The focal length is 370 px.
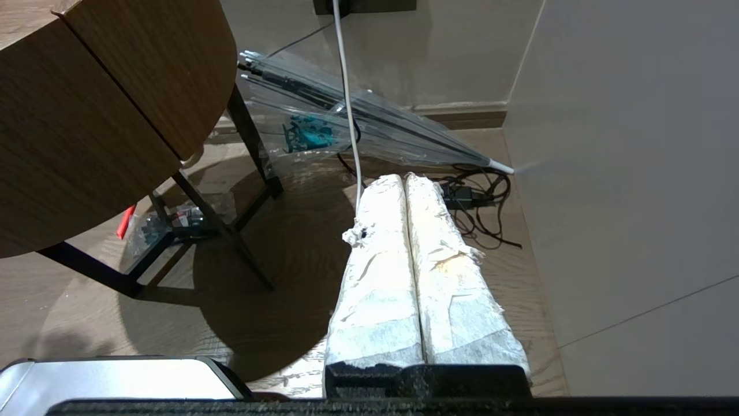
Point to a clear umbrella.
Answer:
(361, 121)

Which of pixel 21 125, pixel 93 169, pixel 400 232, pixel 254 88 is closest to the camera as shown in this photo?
pixel 400 232

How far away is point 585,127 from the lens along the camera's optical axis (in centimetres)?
52.3

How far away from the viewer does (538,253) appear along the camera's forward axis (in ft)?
2.320

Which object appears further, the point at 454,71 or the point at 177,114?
the point at 454,71

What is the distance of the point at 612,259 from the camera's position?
1.550 feet

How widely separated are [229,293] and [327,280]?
19.4 centimetres

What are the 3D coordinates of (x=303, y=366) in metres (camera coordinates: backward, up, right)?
(-0.665, -0.277, -0.117)

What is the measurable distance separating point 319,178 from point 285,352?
37.6cm

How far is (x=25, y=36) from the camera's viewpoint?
21.0cm

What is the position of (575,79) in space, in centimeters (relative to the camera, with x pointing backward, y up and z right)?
(-54.7, 19.7, 30.7)

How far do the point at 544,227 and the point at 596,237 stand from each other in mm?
165

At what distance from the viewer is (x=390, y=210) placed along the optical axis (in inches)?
4.10

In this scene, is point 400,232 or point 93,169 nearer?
point 400,232

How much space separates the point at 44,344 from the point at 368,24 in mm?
862

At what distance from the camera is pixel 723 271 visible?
1.041 ft

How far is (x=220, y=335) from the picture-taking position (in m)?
0.699

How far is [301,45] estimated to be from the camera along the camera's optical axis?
27.89 inches
